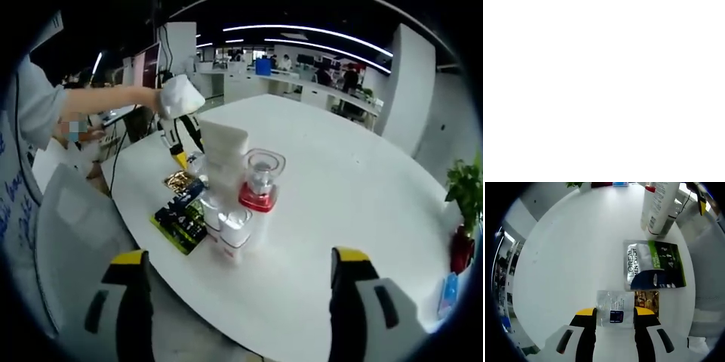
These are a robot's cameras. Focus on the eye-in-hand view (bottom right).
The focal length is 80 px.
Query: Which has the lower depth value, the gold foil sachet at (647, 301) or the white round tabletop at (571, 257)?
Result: Pretty sure it's the gold foil sachet.
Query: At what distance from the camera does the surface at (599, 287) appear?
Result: It's 6.2 inches away.
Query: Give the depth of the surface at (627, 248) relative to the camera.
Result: The camera is 6.8 inches from the surface at (627, 248).
